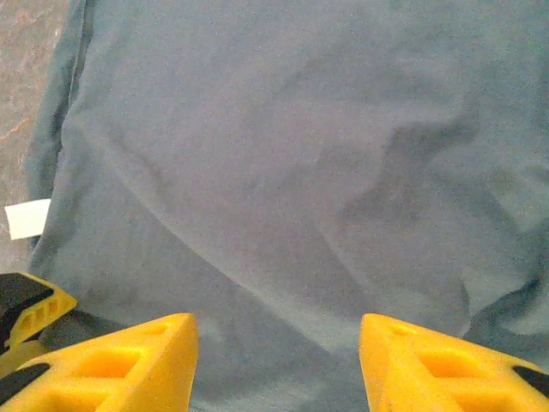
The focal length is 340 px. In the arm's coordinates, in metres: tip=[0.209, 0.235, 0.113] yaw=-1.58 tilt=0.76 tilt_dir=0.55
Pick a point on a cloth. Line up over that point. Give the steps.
Cloth: pixel (283, 169)
Where the gripper would land: (360, 296)
Error right in the picture ≈ -0.044 m
Error up in the picture ≈ 0.075 m
Picture right, in the arm's axes = (cos(yaw), sin(yaw)) = (cos(-1.58), sin(-1.58)) = (-0.009, -1.000)
Picture up, in the arm's axes = (-sin(yaw), cos(yaw)) = (1.000, -0.009)
Move = error right × picture right + error up × picture up = -0.044 × (-0.009, -1.000) + 0.075 × (1.000, -0.009) = (0.075, 0.043) m
Target = tip + move = (0.209, 0.235) + (0.075, 0.043) = (0.284, 0.278) m
Length of the move = √(0.075² + 0.043²) = 0.086 m
Lined up before moving (within 0.02 m)? 0.086 ≥ 0.02, so no
